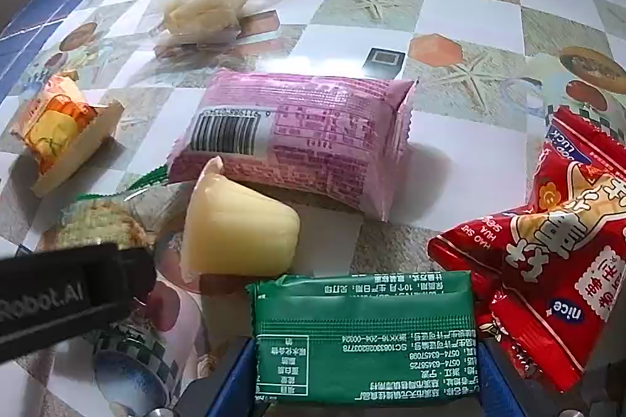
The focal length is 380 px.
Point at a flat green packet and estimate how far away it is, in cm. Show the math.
Pixel: (365, 338)
Edges: (254, 343), (475, 336)
Span in the image = sqrt((475 - 254)**2 + (343 - 336)**2) = 221 px
Actual span ~ 6.7 cm
Depth = focal length * actual span / span in the image = 380 * 6.7 / 221 = 11.5 cm
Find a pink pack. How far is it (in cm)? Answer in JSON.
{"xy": [293, 140], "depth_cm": 13.5}
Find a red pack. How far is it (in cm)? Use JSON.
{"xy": [566, 245], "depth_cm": 10.5}
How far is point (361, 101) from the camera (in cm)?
13.7
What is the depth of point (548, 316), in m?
0.11
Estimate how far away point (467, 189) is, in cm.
15.8
